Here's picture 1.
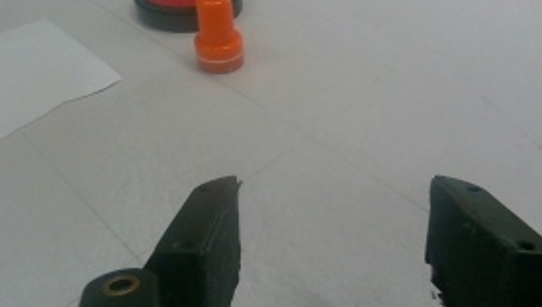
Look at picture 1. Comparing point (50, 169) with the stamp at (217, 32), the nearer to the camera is point (50, 169).
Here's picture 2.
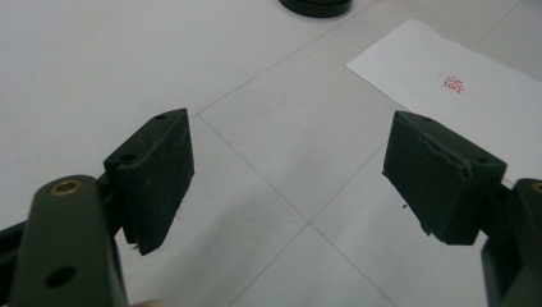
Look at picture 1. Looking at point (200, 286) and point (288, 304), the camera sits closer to point (200, 286).
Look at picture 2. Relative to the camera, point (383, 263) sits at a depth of 0.132 m.
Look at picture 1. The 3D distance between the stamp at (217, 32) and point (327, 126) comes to 0.076 m.
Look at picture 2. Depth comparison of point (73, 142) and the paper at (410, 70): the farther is the paper at (410, 70).
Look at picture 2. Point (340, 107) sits 0.182 m from the camera.
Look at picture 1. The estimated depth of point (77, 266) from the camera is 0.153 m.
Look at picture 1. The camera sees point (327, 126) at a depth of 0.205 m.
